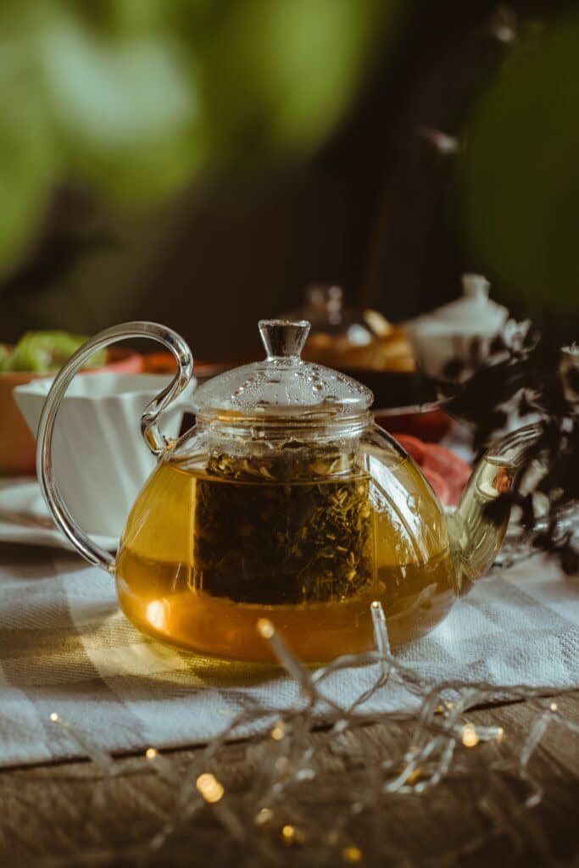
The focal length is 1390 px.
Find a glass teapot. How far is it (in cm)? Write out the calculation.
Position in the image: (284, 510)
Edges: (37, 459), (492, 555)
Span in pixels = sqrt((492 - 37)^2 + (555 - 459)^2) = 465 px
True span ≈ 18.5 cm
Distance from the camera = focal length * true span / span in pixels = 1390 * 18.5 / 465 = 55.3 cm
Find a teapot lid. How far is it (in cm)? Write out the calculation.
Position in the image: (281, 382)
Edges: (196, 389), (368, 389)
Span in pixels = 368 - 196 = 172 px
True span ≈ 7.0 cm
Distance from the camera = focal length * true span / span in pixels = 1390 * 7.0 / 172 = 56.6 cm
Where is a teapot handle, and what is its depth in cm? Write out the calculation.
Position in the image: (146, 423)
Edges: (59, 527), (151, 324)
Span in pixels = sqrt((151 - 59)^2 + (527 - 324)^2) = 223 px
True span ≈ 9.3 cm
Distance from the camera = focal length * true span / span in pixels = 1390 * 9.3 / 223 = 58.0 cm
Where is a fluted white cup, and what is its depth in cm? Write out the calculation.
Position in the image: (102, 442)
Edges: (96, 533), (106, 373)
Span in pixels = sqrt((106 - 96)^2 + (533 - 373)^2) = 160 px
True span ≈ 8.1 cm
Distance from the camera = focal length * true span / span in pixels = 1390 * 8.1 / 160 = 70.4 cm
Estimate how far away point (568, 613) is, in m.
0.611
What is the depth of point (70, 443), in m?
0.700
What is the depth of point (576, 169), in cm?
25.1
